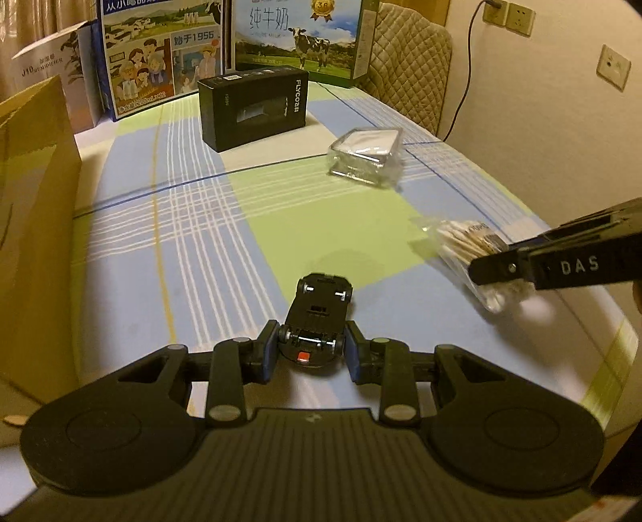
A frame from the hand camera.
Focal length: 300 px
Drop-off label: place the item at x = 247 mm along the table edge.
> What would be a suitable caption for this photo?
A black gripper reaches for a small toy car on a table with a checked cloth.
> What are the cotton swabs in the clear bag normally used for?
They are normally used for cleaning small areas or applying things like ointment or make-up.
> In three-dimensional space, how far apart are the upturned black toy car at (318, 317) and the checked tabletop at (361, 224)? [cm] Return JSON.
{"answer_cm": 12.0}
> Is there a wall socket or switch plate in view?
Yes, there is.
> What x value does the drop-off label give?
The label gives an x value of 247 mm.
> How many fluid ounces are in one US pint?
16 US fluid ounces
